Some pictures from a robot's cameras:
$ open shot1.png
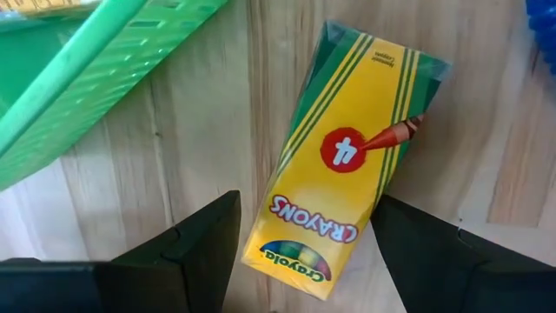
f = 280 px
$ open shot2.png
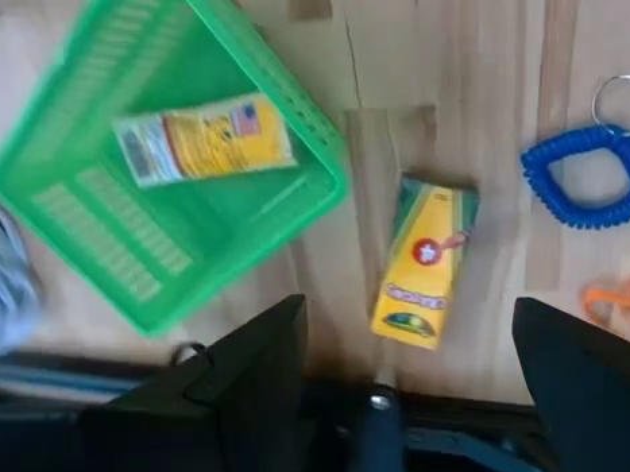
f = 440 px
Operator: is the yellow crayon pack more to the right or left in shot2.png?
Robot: Right.
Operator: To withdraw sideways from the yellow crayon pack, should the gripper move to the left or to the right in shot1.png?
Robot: Left.
